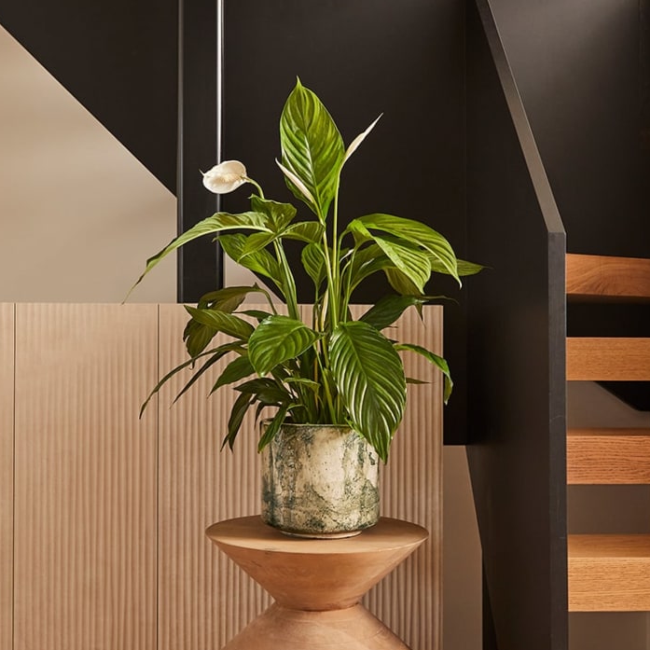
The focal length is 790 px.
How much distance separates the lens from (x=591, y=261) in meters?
2.24

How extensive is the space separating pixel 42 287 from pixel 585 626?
2125mm

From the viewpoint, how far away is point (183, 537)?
225cm

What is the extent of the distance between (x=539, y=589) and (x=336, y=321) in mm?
695

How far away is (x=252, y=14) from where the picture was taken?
2734 mm

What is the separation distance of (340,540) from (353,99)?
161 cm

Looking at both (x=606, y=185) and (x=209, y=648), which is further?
(x=606, y=185)

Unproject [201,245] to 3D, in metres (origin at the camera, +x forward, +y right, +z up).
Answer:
(2.45, -0.38, 0.24)

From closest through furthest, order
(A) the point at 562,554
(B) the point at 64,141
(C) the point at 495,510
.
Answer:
(A) the point at 562,554
(C) the point at 495,510
(B) the point at 64,141

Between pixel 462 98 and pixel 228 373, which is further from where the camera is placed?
pixel 462 98

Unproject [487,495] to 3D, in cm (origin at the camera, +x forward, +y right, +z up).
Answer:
(217, 44, -47)

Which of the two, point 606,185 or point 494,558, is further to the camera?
point 606,185

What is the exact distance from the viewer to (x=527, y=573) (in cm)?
172

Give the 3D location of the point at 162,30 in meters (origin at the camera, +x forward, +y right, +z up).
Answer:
(2.71, -0.55, 1.01)

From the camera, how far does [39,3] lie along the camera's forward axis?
8.81ft

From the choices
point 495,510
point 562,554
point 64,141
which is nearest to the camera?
point 562,554

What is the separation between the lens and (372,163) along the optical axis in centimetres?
271

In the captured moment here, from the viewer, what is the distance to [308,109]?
1.67 metres

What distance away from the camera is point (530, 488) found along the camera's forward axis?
1.69m

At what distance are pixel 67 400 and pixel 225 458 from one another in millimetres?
476

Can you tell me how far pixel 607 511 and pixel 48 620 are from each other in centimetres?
178

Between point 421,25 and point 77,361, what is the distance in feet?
5.33

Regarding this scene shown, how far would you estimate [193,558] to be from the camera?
2.25m
